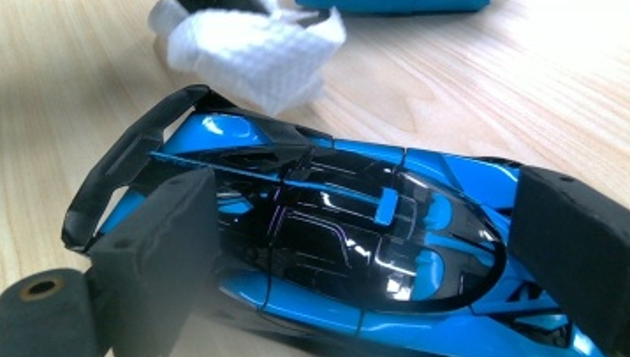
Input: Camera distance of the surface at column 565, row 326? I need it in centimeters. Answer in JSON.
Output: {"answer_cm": 7.7}
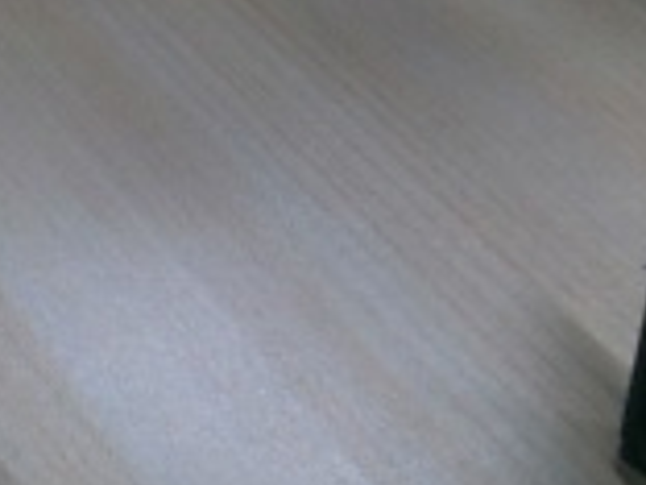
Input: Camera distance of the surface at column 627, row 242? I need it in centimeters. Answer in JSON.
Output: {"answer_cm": 11.8}
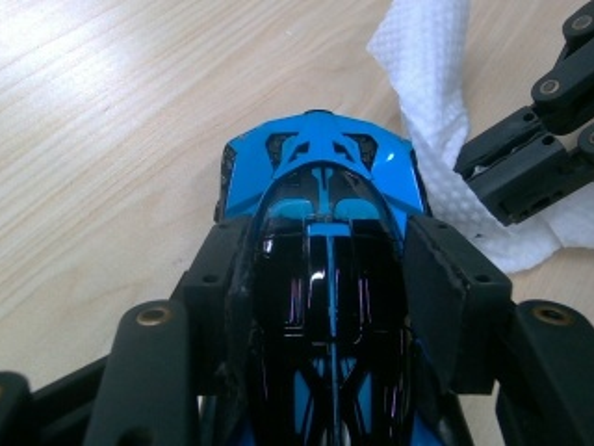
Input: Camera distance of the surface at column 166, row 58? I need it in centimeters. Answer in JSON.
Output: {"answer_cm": 19.1}
